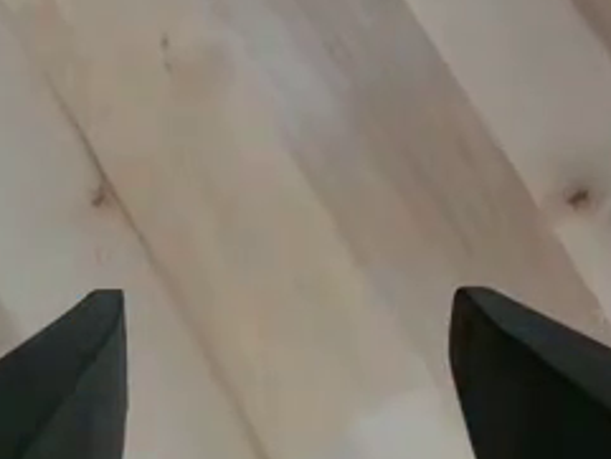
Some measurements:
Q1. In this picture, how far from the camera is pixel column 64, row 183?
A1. 0.218 metres

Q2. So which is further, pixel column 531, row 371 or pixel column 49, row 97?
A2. Pixel column 49, row 97

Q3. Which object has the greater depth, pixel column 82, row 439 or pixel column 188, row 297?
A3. Pixel column 188, row 297

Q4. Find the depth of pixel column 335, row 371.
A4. 0.216 metres

